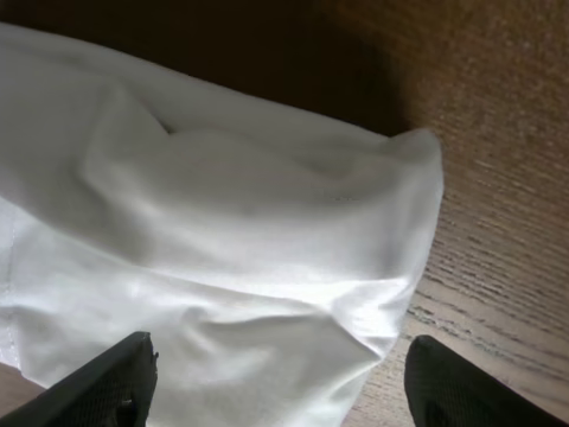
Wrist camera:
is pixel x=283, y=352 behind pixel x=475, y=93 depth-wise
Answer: Yes.
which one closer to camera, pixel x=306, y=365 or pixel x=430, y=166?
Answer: pixel x=430, y=166
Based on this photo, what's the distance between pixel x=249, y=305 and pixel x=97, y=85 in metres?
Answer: 0.087
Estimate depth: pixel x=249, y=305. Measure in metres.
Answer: 0.140
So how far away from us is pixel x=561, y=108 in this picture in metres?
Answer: 0.120
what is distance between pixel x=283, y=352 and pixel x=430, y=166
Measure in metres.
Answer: 0.087
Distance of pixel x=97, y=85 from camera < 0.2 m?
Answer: Yes.
